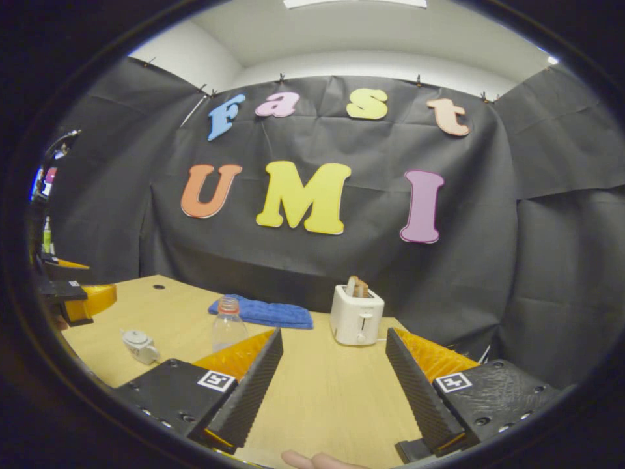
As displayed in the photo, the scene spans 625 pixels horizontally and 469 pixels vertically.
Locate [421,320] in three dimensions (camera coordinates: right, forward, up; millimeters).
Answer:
(408, 662, -374)

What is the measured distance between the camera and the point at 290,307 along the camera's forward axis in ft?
2.50

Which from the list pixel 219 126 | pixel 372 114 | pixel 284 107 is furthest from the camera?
pixel 219 126

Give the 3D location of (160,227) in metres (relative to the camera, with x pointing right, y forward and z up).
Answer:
(-0.917, 1.012, 0.057)

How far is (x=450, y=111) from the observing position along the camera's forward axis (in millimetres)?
683

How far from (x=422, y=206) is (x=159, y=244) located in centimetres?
137.2

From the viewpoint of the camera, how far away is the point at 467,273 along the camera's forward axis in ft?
1.95

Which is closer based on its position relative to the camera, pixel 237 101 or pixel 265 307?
pixel 265 307

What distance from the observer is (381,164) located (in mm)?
771

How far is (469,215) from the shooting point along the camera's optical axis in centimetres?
61.5

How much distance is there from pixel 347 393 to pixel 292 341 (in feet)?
0.86

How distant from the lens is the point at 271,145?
0.91 meters

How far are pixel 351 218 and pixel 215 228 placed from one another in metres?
0.62

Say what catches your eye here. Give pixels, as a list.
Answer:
- bottle (228, 324)
- teapot (140, 346)

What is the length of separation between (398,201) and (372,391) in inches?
26.93

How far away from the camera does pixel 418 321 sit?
669 millimetres

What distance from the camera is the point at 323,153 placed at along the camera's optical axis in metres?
0.84

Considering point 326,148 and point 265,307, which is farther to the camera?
point 326,148
